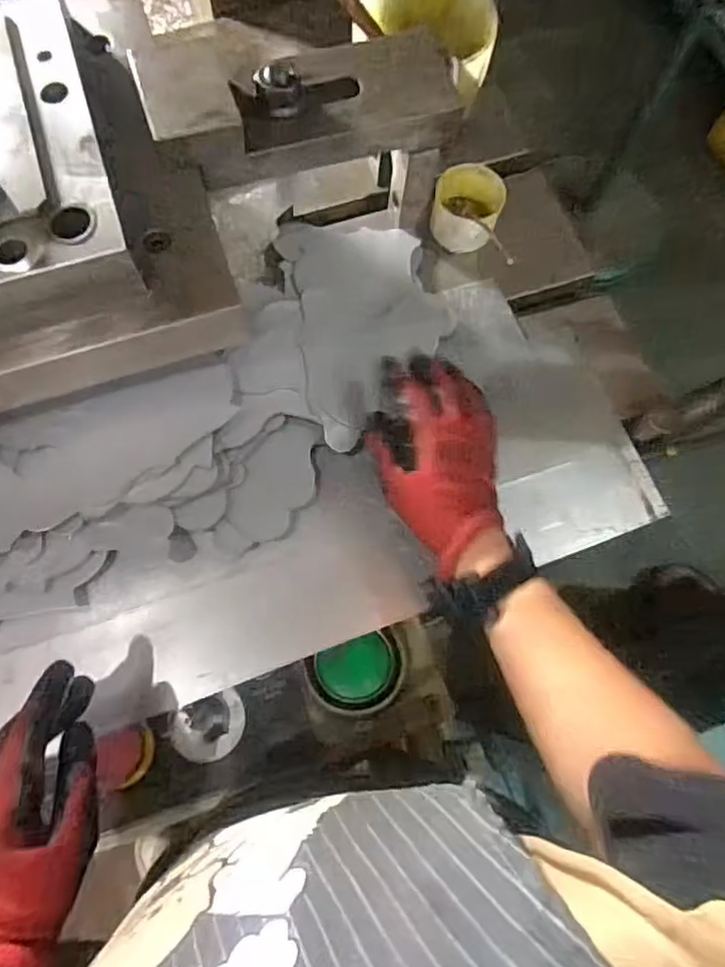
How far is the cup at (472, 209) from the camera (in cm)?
62.0
